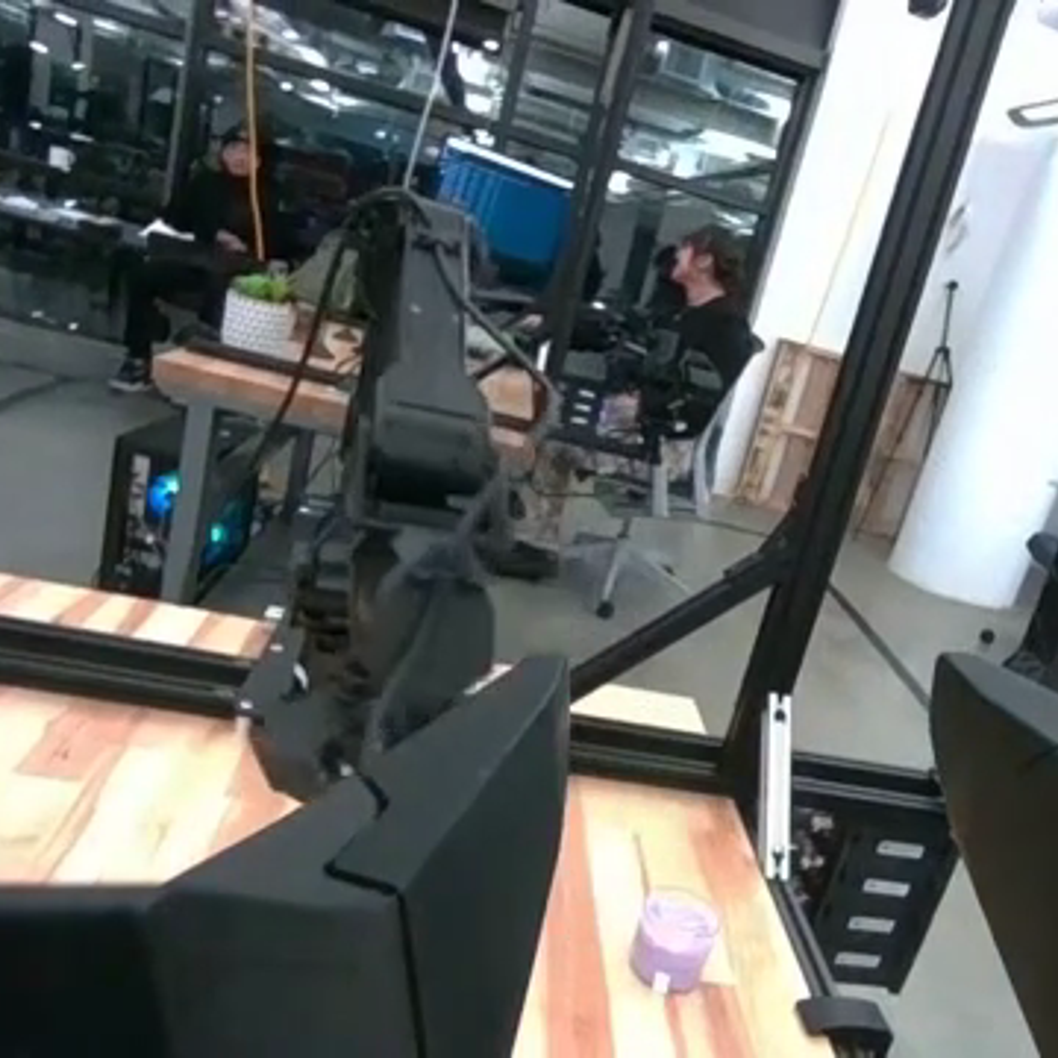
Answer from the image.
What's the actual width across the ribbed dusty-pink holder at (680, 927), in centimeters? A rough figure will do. 5 centimeters.
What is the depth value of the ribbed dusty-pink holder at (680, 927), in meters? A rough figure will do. 0.64 meters.
